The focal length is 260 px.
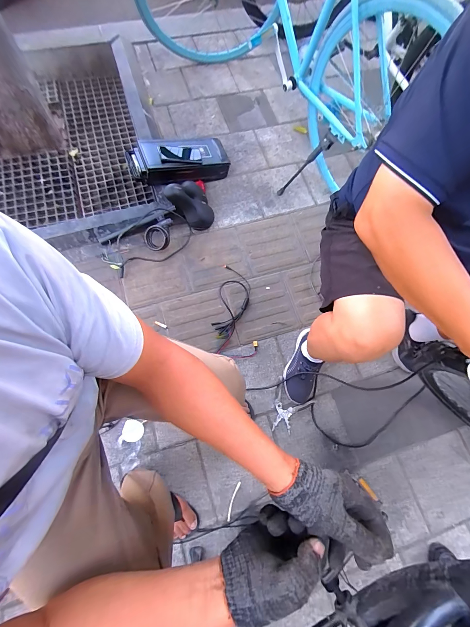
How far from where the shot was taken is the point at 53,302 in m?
0.228

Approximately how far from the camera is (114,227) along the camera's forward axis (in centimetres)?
102.0

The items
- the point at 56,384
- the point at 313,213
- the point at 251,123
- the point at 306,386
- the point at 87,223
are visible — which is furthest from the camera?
the point at 251,123

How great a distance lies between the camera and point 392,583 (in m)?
0.527

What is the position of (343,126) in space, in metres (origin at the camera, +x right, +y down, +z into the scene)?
(0.372, -0.639, 0.904)

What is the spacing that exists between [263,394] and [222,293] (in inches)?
15.76

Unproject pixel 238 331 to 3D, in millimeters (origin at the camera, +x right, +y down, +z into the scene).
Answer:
(14, 67, 983)

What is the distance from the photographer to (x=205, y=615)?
30.3 centimetres

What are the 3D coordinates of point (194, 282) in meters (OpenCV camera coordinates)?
(-0.156, -0.121, 1.028)

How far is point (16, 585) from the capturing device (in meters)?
0.347

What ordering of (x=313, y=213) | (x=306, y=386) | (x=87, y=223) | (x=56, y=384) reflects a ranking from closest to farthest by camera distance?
(x=56, y=384), (x=306, y=386), (x=87, y=223), (x=313, y=213)

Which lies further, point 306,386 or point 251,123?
point 251,123

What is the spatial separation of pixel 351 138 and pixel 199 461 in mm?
1175

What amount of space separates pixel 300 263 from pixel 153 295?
600mm

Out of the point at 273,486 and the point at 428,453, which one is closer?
the point at 273,486

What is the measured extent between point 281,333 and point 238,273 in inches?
11.52

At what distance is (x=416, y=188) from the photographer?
343mm

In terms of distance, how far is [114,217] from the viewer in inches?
39.88

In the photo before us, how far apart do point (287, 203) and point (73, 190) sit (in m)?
0.926

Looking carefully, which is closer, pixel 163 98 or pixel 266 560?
pixel 266 560

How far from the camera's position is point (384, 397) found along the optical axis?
0.948 meters

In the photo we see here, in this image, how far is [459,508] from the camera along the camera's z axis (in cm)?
86.5

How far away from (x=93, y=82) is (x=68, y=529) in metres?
1.753
